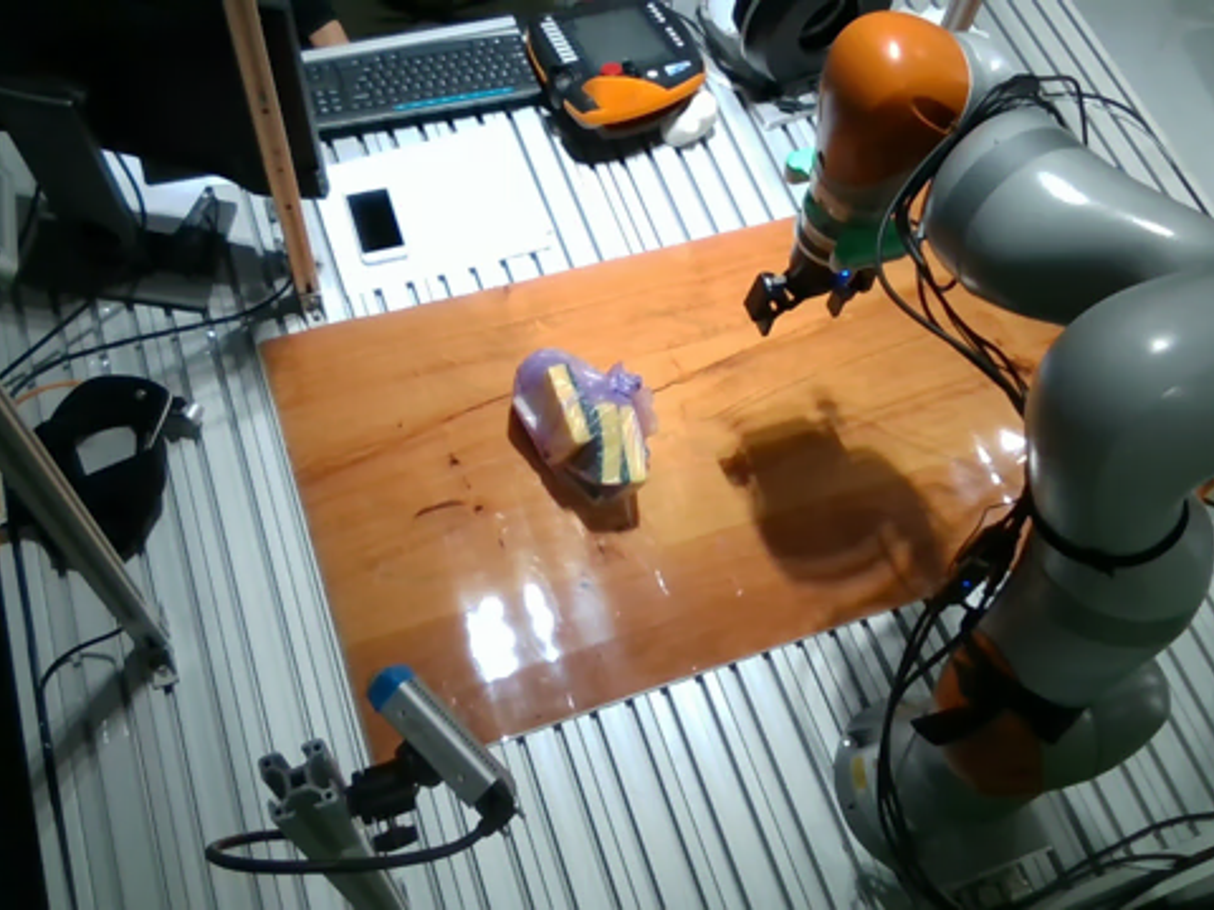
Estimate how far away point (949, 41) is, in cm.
98.3
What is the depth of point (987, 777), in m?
0.970
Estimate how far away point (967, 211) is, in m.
0.870
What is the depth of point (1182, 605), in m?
0.843
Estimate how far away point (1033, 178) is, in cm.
83.8
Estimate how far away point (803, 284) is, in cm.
125.5
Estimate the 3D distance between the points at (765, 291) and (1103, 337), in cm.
55.3
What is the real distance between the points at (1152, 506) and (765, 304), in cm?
57.8
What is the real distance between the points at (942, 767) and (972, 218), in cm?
46.7
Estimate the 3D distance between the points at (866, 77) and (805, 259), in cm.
27.1
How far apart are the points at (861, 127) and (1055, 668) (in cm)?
47.9
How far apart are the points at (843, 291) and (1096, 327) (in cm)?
56.5
